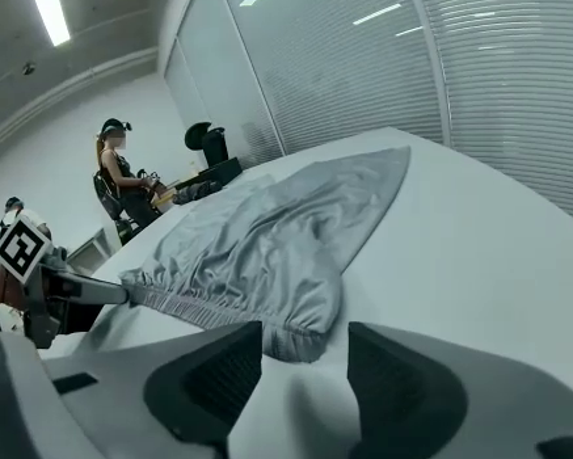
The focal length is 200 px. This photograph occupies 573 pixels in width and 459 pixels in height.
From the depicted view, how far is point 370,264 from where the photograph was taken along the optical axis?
170 millimetres

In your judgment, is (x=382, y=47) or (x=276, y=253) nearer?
(x=276, y=253)

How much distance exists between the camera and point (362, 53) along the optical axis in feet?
2.13

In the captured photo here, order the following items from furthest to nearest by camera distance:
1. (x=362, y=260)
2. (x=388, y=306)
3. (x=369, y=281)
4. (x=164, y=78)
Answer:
(x=164, y=78)
(x=362, y=260)
(x=369, y=281)
(x=388, y=306)

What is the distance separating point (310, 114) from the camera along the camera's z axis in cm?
107.9

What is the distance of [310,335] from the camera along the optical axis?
0.431ft

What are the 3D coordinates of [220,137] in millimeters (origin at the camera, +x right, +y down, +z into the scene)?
(-446, -610, 1222)

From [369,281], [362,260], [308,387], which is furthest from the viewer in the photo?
[362,260]

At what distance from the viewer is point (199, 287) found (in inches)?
7.68

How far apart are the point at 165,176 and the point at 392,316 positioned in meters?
3.33

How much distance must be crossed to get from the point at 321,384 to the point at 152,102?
144.07 inches

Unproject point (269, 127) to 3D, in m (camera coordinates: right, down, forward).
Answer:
(-0.139, -0.771, 1.402)

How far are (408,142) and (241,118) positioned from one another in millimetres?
1561

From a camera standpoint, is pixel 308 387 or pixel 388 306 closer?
pixel 308 387

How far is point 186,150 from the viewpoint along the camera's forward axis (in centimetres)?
282.7

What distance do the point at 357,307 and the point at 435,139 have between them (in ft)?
2.93

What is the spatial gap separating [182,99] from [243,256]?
303.4 centimetres

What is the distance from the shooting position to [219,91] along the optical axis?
1.58 meters

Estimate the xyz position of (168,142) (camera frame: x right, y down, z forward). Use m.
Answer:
(-1.814, -1.295, 2.648)

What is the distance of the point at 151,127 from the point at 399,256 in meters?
3.48

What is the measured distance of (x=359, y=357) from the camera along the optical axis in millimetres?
91

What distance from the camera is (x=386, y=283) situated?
0.15 metres
